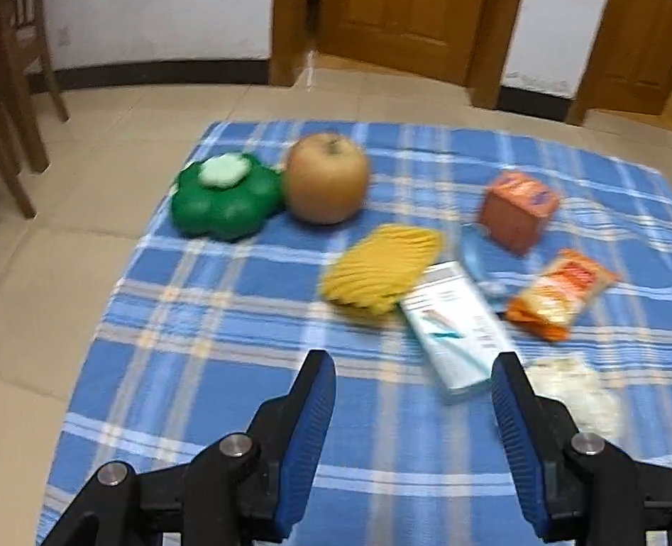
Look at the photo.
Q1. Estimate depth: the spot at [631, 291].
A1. The scene depth at the spot at [631, 291] is 1.0 feet.

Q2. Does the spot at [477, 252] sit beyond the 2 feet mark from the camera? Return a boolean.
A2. False

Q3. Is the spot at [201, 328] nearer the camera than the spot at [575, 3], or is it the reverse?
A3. Comparing the spot at [201, 328] and the spot at [575, 3], the smaller distance from the camera belongs to the spot at [201, 328].

